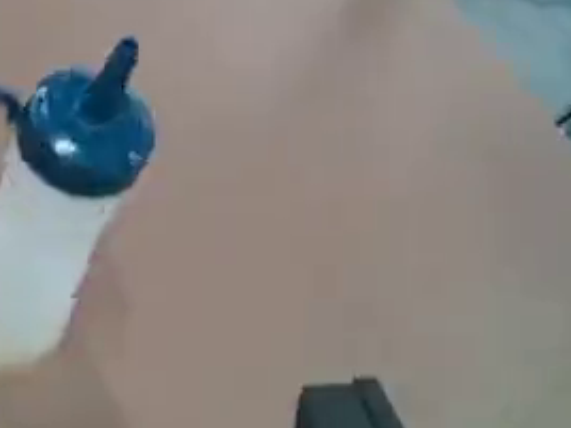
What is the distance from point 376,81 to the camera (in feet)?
2.374

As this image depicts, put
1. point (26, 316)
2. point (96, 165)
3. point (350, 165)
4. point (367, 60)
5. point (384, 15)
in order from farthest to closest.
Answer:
point (384, 15) → point (367, 60) → point (350, 165) → point (26, 316) → point (96, 165)

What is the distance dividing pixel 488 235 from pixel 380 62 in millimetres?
183

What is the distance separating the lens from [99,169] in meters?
0.306

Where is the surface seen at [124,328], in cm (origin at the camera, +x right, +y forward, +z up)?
(-8.9, 45.5, -6.3)

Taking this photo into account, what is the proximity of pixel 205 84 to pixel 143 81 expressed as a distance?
2.06 inches

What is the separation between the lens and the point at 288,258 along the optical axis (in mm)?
548

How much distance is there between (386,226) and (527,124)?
257 millimetres

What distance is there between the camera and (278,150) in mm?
606

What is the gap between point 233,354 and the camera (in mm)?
481

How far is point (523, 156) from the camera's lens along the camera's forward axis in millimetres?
761

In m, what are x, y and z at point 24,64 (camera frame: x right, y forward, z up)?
(-0.175, 0.531, 0.100)

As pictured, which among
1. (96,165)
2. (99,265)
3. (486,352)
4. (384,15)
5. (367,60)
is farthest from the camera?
(384,15)

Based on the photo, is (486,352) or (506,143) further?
(506,143)

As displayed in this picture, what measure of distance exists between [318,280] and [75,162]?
274 mm

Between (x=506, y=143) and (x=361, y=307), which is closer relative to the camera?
(x=361, y=307)

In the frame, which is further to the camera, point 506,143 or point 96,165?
point 506,143

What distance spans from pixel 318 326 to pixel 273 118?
17.6 centimetres

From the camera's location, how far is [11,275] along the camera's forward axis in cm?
36.5

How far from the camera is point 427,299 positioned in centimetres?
59.1

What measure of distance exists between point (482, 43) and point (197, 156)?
416 millimetres

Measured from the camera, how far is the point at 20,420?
395 millimetres

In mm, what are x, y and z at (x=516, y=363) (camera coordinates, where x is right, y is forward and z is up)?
(155, 596, -100)
